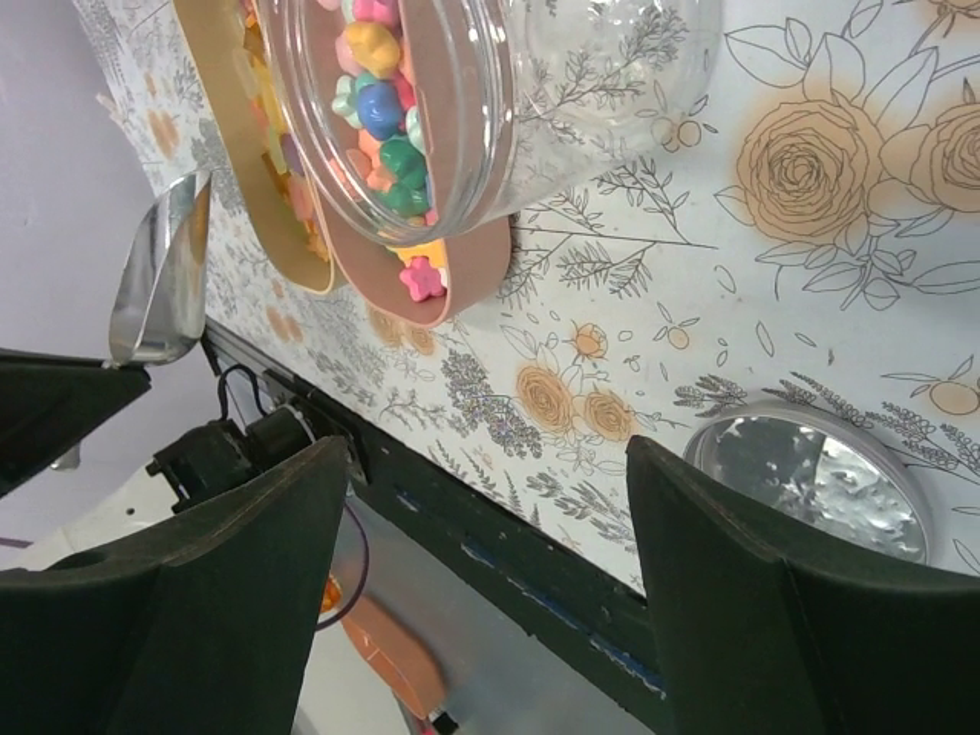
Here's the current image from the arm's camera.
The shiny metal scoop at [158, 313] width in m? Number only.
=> 0.041
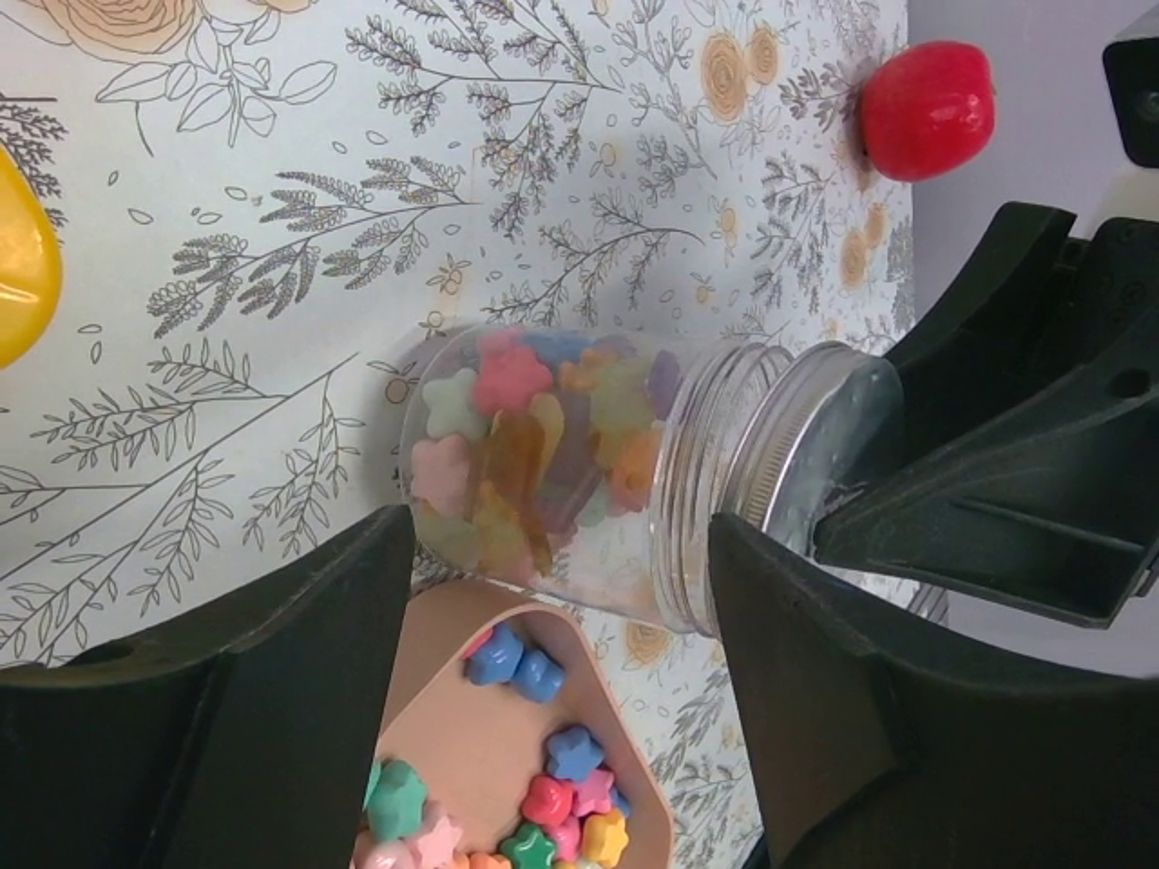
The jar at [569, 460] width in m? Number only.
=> 0.076
